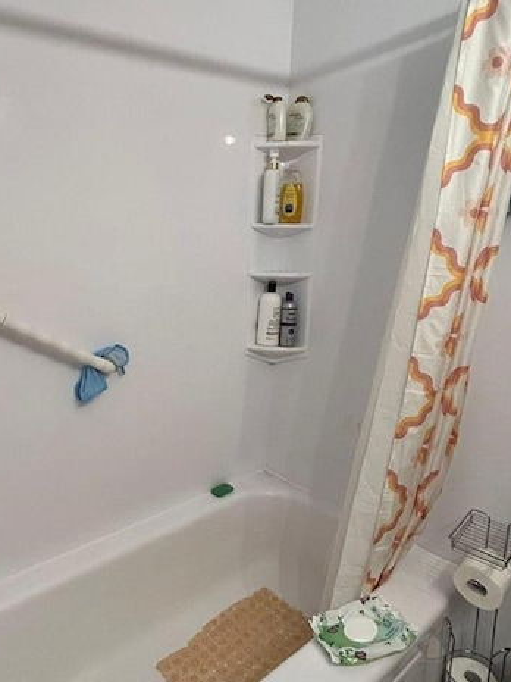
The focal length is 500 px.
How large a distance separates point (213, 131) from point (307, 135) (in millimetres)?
343

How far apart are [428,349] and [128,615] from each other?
121cm

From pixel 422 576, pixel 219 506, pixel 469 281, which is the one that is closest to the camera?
pixel 469 281

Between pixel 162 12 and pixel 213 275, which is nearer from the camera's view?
pixel 162 12

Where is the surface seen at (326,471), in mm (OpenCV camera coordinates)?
(235, 469, 1881)

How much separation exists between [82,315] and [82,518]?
0.64m

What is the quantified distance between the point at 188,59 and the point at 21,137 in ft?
1.92

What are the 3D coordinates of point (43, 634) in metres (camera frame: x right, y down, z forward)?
(-0.61, 0.83, 1.33)

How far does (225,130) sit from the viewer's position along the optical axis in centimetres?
160

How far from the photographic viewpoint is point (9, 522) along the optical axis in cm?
131

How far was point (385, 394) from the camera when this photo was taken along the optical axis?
1220 mm

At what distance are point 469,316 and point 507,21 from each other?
631mm

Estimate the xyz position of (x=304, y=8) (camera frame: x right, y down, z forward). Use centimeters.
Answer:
(14, -111, 168)

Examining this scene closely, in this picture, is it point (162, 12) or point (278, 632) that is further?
point (278, 632)

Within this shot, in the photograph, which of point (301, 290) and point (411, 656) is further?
point (301, 290)

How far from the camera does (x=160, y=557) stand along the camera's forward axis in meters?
1.62

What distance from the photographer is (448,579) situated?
152 cm

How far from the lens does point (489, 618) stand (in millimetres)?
1584

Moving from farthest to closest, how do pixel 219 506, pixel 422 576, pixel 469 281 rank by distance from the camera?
1. pixel 219 506
2. pixel 422 576
3. pixel 469 281

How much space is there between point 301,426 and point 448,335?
817mm

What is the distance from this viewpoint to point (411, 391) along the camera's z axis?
1213 millimetres

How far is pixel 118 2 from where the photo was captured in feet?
4.15

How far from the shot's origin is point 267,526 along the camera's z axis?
1.94 meters
